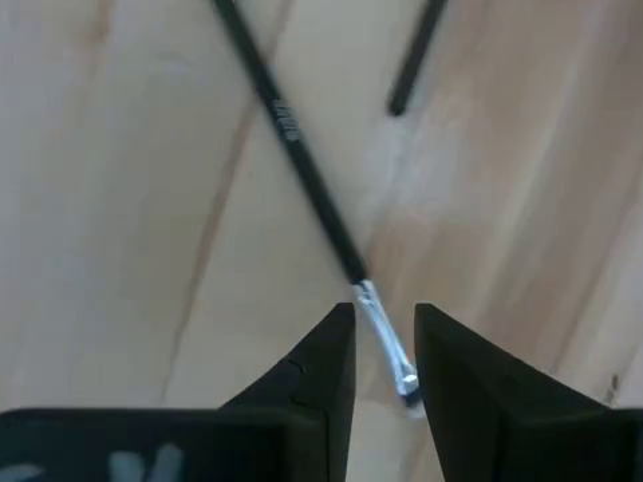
Operator: Can you tell how far the dark brush @ (x=295, y=141) is from the camera? Roughly is fine. Don't use digits.
Robot: one hundred twenty-five millimetres
Operator: In this picture, how far from the camera is the point at (x=95, y=232)? Roughly is fine. Don't use digits.
Robot: one hundred twenty-five millimetres
Operator: So how far is the dark brush @ (x=295, y=141) from the point at (x=536, y=293)? Roughly is fine. Don't use digits.
Robot: ninety-one millimetres
Operator: i need the depth for the point at (x=536, y=293)
Roughly is fine. Don't use digits.
Robot: one hundred thirty-eight millimetres
Operator: If you measured straight from the point at (x=95, y=232) to the point at (x=141, y=97) with a ruler, what would you get? Roughly is fine. Don't use digits.
Robot: forty millimetres
Operator: If I'm looking through this camera, how far away is the point at (x=141, y=97)? Roughly is fine. Don't use digits.
Robot: one hundred twenty millimetres
Operator: Is the point at (x=229, y=293) or the point at (x=494, y=400) the nearer one?
Robot: the point at (x=494, y=400)
Operator: From the camera, how far is the point at (x=114, y=48)? Roughly is fine. Don't use digits.
Robot: one hundred eighteen millimetres
